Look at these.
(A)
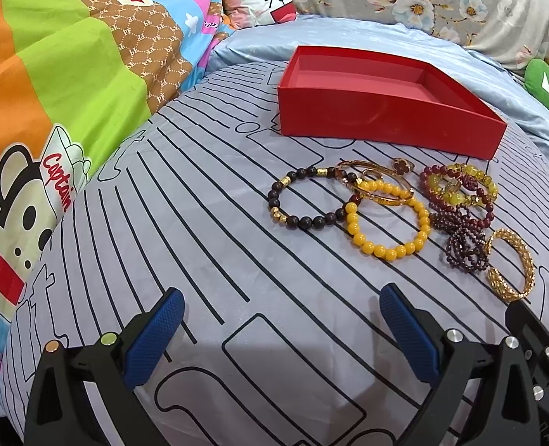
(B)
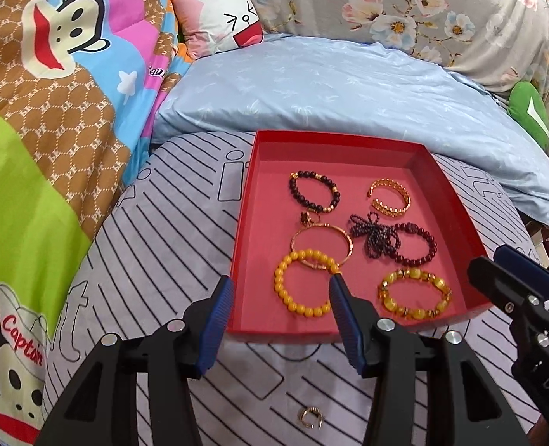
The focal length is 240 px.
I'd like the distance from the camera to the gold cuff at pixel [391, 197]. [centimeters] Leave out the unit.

27.8

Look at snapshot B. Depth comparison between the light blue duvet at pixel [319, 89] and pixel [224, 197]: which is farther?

light blue duvet at pixel [319, 89]

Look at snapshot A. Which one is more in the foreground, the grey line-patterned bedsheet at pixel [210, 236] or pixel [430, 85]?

grey line-patterned bedsheet at pixel [210, 236]

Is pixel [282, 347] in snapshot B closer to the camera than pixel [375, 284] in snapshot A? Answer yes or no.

No.

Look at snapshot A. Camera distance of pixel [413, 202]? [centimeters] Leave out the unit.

15.0

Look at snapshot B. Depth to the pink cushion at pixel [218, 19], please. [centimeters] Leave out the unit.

56.4

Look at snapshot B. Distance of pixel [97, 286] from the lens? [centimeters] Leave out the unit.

20.0

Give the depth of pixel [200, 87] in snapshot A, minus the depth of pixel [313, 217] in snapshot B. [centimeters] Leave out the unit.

8.9

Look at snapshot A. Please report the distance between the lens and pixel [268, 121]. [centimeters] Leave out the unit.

23.9

